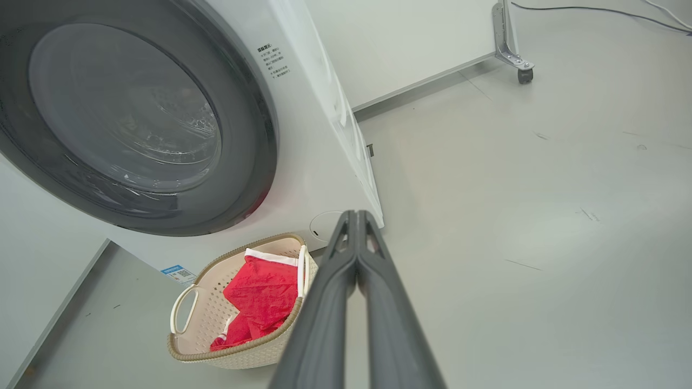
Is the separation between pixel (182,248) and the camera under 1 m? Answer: yes
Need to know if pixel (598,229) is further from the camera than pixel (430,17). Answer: no
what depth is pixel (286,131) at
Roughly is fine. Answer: approximately 0.46 m
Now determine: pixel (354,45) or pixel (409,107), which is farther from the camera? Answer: pixel (409,107)
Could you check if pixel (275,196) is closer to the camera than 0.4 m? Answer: no
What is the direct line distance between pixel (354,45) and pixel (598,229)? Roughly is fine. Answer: approximately 0.86 m
